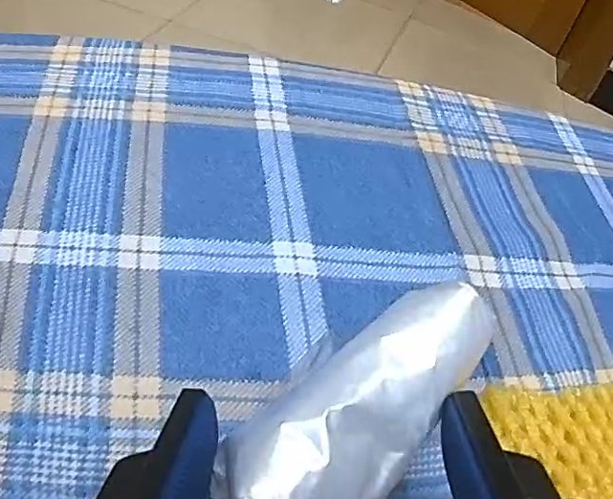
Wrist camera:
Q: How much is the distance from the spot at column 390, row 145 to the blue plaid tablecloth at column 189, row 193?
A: 86mm.
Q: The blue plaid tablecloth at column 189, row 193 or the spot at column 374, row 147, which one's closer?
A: The blue plaid tablecloth at column 189, row 193.
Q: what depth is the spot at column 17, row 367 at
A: 138mm.
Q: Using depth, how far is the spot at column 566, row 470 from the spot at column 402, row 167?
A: 131mm.
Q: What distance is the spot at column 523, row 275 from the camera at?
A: 202mm.
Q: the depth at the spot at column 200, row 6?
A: 1379mm.
